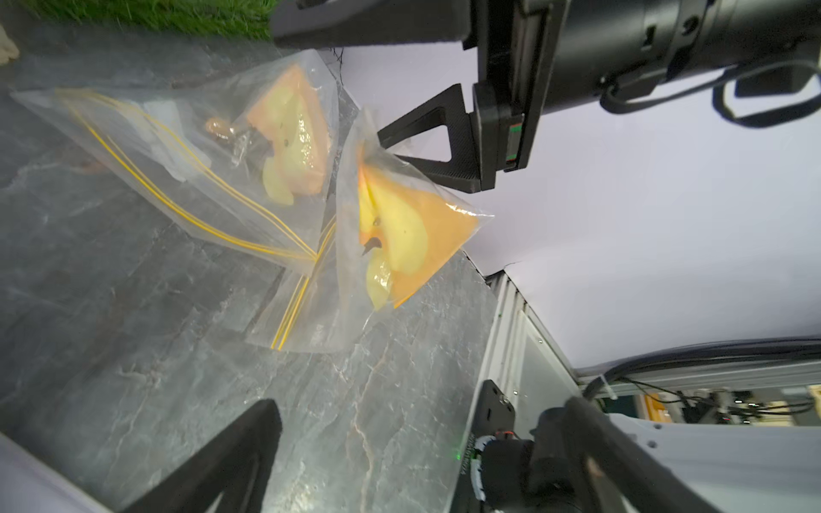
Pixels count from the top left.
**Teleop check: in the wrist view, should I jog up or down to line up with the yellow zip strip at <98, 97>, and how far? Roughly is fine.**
0.09 m up

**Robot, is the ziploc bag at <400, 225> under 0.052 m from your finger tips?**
no

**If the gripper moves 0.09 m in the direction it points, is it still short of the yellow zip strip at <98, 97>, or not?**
yes

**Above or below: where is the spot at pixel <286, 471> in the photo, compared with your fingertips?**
below

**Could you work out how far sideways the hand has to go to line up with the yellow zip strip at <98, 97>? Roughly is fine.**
0.23 m left

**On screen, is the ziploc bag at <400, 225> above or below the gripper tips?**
above

